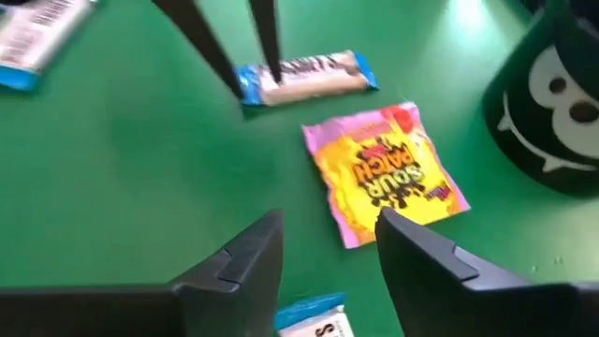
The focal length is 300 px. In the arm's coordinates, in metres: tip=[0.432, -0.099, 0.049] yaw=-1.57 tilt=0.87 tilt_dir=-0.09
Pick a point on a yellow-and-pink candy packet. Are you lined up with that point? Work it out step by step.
Yellow-and-pink candy packet: pixel (371, 148)
Going straight down, the gripper lands at: (314, 253)
Gap right in the picture ≈ 0.030 m
Gap up in the picture ≈ 0.056 m
Picture right, in the arm's axes = (cos(yaw), sin(yaw)) = (cos(-1.57), sin(-1.57)) = (0.001, -1.000)
Picture up, in the arm's axes = (-sin(yaw), cos(yaw)) = (1.000, 0.001)
Move = gap right · picture right + gap up · picture up = 0.030 · (0.001, -1.000) + 0.056 · (1.000, 0.001) = (0.056, -0.030) m
Target = tip + move = (0.432, -0.099) + (0.056, -0.030) = (0.488, -0.129) m
Distance to move = √(0.056² + (-0.030)²) = 0.064 m
Lined up (within 0.02 m)? 0.064 ≥ 0.02, so no
